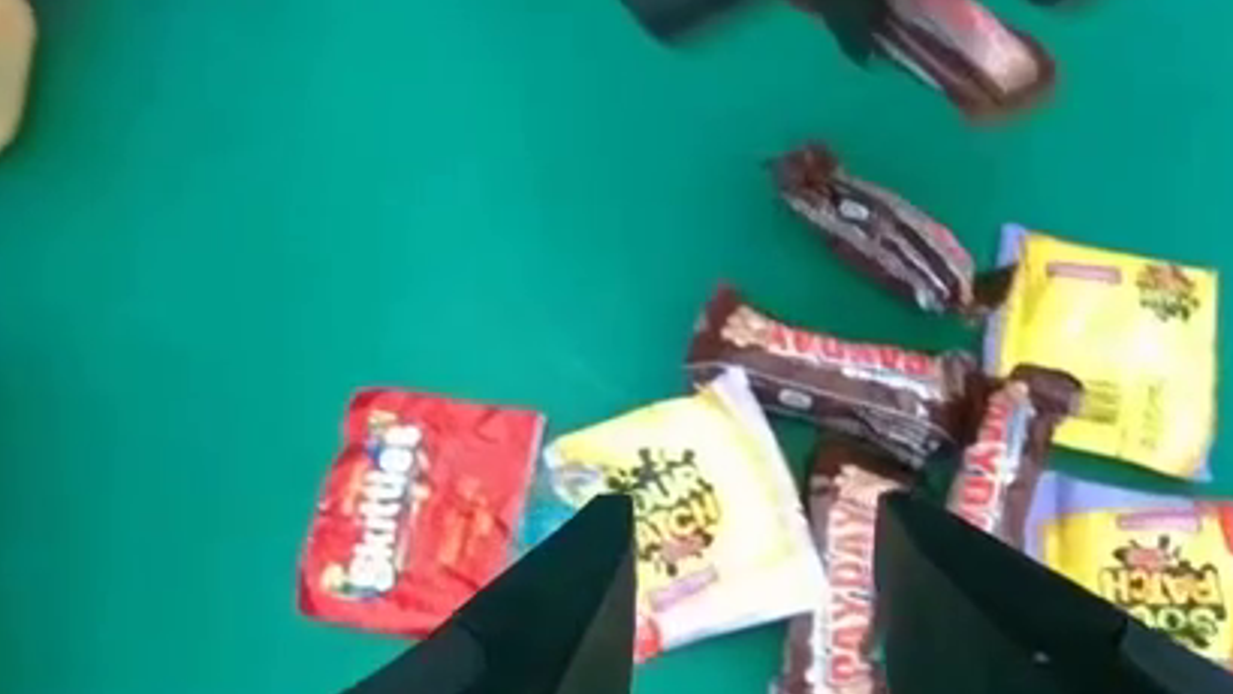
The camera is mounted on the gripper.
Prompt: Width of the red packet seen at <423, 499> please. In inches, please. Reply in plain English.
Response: The estimated width of the red packet seen at <423, 499> is 2.8 in.

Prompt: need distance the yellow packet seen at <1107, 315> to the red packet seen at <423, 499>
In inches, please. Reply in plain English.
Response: Measured in 3D, the distance from the yellow packet seen at <1107, 315> to the red packet seen at <423, 499> is 9.6 in.

